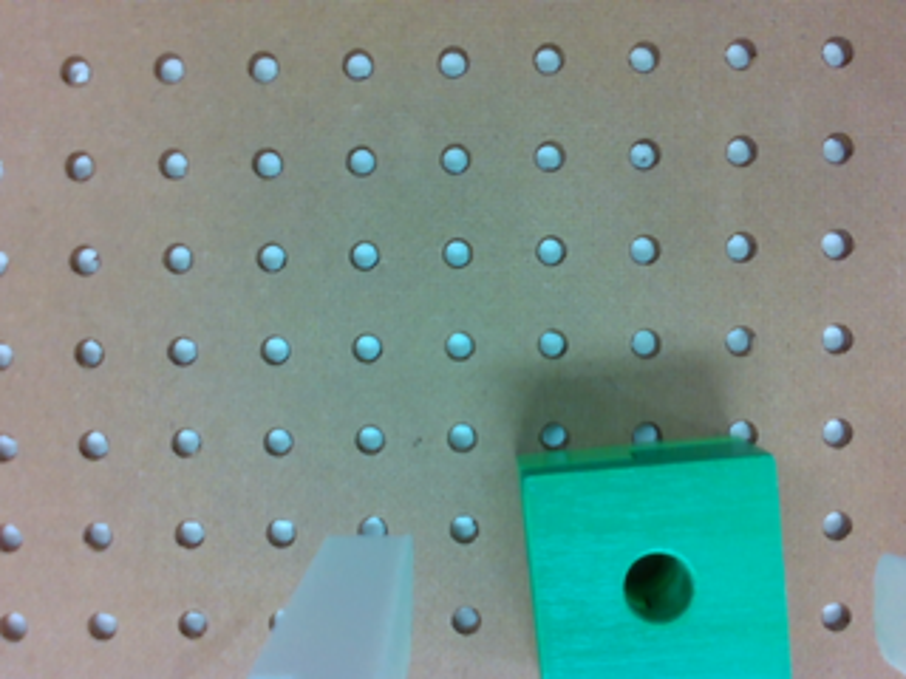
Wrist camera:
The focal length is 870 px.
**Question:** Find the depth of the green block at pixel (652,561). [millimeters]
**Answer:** Approx. 230mm.

